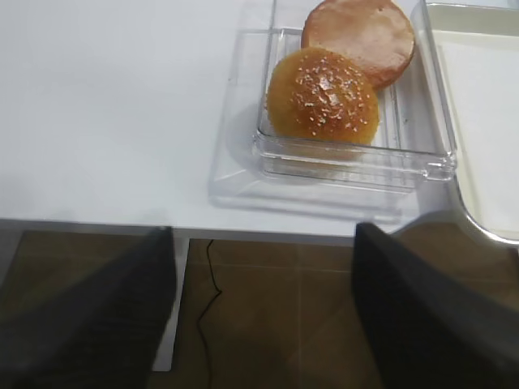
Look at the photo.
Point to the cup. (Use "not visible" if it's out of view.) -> not visible
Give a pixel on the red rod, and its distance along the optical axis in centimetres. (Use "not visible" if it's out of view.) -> not visible
